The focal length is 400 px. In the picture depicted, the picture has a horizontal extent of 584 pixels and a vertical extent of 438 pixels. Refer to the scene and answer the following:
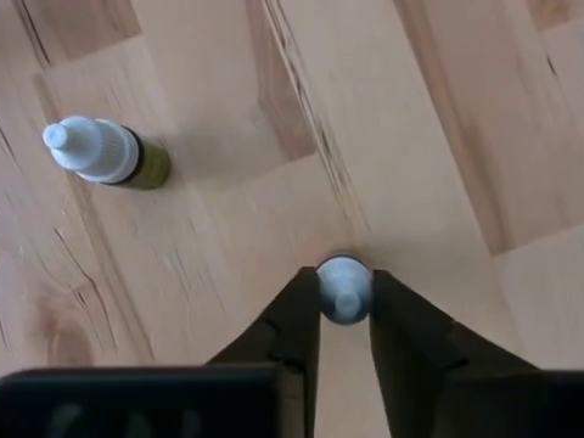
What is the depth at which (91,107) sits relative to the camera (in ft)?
0.479

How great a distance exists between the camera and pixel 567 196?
0.131 m

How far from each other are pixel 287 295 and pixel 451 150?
0.279ft

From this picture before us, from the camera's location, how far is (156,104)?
0.473ft

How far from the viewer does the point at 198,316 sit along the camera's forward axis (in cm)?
14.2

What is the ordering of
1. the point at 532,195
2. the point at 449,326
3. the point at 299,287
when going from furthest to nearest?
the point at 532,195 → the point at 299,287 → the point at 449,326

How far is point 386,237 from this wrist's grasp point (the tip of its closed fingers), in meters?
0.035

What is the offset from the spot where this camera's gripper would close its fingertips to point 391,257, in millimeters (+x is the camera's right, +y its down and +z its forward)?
(18, -7, 28)

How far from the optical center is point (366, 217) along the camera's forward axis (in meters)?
0.137

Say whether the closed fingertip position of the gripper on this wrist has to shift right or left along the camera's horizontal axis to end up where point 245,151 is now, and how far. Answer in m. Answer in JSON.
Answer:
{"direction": "left", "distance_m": 0.033}

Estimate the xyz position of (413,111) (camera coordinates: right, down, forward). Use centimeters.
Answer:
(4.3, -3.8, 13.6)

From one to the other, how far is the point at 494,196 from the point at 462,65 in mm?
47

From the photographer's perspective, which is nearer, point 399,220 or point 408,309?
point 408,309

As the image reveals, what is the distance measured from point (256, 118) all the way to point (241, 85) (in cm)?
1.3

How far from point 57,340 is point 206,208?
0.072 meters

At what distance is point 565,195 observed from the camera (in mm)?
131

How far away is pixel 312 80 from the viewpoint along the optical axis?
0.139m

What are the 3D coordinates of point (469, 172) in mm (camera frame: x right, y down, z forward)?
(62, -16, 134)

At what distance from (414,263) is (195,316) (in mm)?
80

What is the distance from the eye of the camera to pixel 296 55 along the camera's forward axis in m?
0.140

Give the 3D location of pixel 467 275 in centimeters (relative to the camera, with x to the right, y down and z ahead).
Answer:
(6.2, 2.0, 13.4)

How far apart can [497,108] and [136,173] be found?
0.400ft

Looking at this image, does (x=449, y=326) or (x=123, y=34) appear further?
(x=123, y=34)

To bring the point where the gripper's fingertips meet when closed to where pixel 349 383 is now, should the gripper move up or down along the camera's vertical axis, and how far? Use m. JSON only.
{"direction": "down", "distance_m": 0.038}

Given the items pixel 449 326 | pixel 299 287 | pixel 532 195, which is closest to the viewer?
pixel 449 326

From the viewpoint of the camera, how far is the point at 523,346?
0.434 ft

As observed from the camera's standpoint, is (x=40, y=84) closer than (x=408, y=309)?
No
